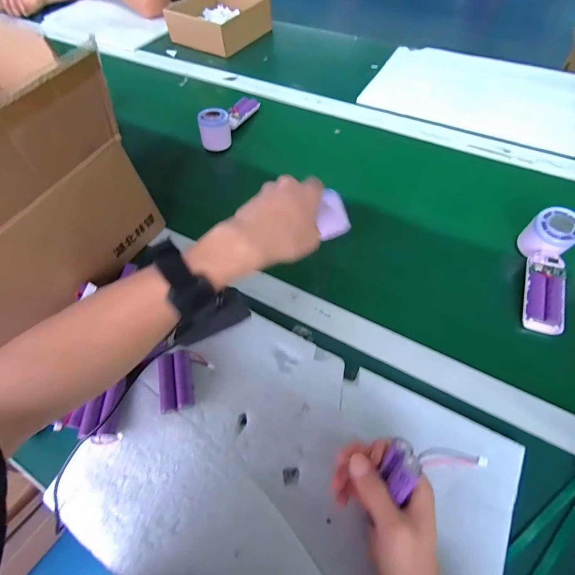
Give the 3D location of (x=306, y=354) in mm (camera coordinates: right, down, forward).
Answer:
(23, 81, 401)

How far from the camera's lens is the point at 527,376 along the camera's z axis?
0.430 m

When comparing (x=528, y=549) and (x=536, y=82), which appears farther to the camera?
(x=536, y=82)

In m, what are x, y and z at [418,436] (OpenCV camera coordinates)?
(0.134, 0.152, 0.340)

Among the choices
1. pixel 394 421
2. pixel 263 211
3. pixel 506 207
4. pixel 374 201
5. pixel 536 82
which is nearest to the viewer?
pixel 263 211

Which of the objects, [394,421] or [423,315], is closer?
[394,421]

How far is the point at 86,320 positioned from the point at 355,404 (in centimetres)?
27.5

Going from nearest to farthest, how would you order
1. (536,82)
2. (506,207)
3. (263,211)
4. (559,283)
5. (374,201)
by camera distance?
1. (263,211)
2. (559,283)
3. (506,207)
4. (374,201)
5. (536,82)

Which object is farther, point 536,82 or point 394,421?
point 536,82

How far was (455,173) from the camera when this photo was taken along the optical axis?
560 mm

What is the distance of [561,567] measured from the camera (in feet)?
0.961

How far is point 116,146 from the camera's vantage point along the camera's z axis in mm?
395

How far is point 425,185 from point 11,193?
0.572 metres

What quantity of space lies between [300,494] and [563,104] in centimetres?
83.5

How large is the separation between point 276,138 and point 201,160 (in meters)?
0.161

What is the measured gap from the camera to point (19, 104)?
269 mm

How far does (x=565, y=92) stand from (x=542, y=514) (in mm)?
765

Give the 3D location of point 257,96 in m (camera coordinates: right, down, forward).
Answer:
(-0.062, -0.399, 0.692)

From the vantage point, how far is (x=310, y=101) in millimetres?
707

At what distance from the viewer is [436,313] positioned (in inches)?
21.63

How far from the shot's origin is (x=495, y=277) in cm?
50.6

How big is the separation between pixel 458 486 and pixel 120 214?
0.501 meters

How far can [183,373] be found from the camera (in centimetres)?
38.3
